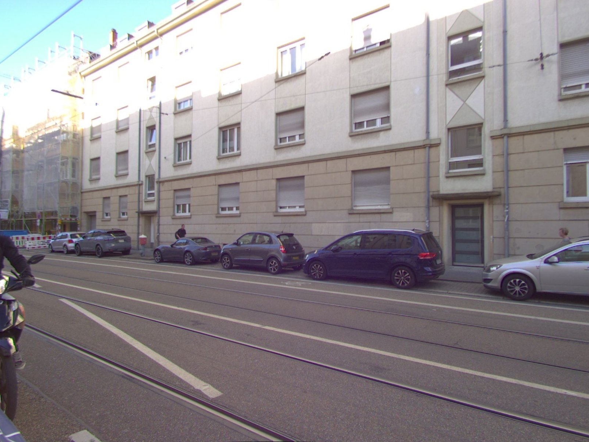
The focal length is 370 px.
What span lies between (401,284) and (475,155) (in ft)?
19.5

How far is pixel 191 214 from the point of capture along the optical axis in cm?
2185

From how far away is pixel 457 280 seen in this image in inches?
453

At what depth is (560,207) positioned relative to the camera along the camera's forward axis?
11769 millimetres

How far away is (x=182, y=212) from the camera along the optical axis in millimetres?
22838

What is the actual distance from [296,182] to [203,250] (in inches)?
212

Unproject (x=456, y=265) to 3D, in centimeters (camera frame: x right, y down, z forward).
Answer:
(593, 157, 1386)

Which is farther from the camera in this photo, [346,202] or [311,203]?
[311,203]

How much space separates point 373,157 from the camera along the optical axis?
15.3 meters

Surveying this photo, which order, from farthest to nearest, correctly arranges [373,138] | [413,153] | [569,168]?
1. [373,138]
2. [413,153]
3. [569,168]

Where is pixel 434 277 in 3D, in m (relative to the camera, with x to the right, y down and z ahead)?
(3.79, 1.49, 10.22)

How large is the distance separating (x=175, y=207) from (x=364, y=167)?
13038 mm

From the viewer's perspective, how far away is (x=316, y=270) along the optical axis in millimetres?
12080

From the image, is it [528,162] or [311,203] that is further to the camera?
[311,203]

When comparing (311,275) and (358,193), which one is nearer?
(311,275)

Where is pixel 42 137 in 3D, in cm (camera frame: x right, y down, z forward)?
(-2203, -707, 3093)

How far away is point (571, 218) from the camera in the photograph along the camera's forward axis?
456 inches

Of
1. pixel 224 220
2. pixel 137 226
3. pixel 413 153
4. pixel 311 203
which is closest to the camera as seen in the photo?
pixel 413 153

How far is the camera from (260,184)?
18727 mm

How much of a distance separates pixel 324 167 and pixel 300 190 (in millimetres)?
1720

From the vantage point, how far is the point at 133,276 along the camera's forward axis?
11601 mm

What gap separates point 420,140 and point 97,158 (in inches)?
1001

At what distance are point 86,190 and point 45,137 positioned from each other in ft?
20.6
